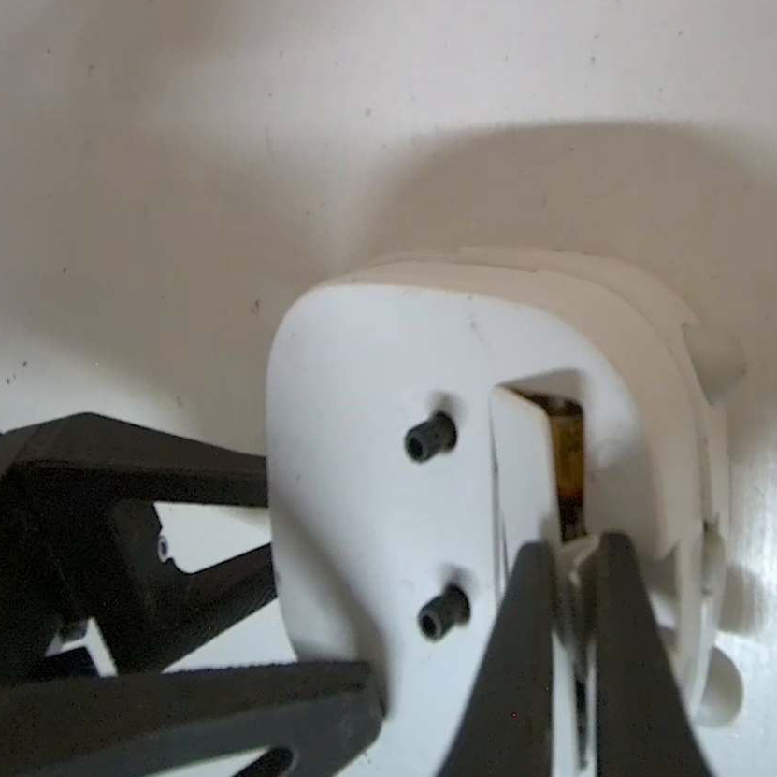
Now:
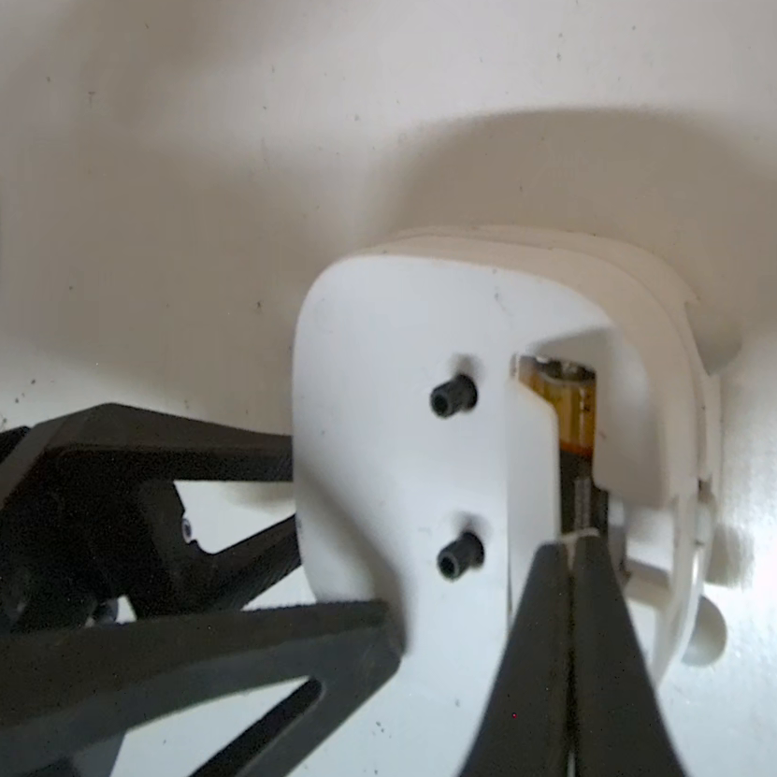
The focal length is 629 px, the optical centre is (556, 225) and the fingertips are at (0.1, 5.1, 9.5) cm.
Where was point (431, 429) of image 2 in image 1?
[408, 474]
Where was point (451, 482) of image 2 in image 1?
[431, 532]
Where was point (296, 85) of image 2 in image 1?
[305, 73]
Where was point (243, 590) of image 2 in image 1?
[223, 615]
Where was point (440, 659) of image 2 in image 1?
[423, 728]
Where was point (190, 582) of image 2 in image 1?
[164, 605]
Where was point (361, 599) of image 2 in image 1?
[342, 659]
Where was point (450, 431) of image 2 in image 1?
[428, 476]
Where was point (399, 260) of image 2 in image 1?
[372, 289]
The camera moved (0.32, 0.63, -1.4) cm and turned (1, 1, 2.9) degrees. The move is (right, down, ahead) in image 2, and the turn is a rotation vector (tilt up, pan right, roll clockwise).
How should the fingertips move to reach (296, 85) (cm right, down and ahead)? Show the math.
In image 1: (305, 73)
Lens distortion: small
Without the rotation = (305, 73) rotated by (-1, -1, -2.9) degrees = (286, 97)
Parallax in y = 97 - 85 = 12 px
Pixels from centre = 97 - 225 = -128 px
Depth = (focal length · move down - pixels from centre · move ahead) / parallax = (629 · 0.63 - (-128) · (-1.4)) / 12 = (396.27 - 179.2) / 12 = 217.07 / 12 = 18.1 cm
Right of the camera ≈ -7.5 cm
Down from the camera ≈ -3.8 cm
From the fingertips = (right, down, depth) - fingertips = (-7.5, -3.8, 18.1) - (0.1, 5.1, 9.5) = (-7.6, -8.9, 8.6) cm
Would the fingertips close on that exact spot? no
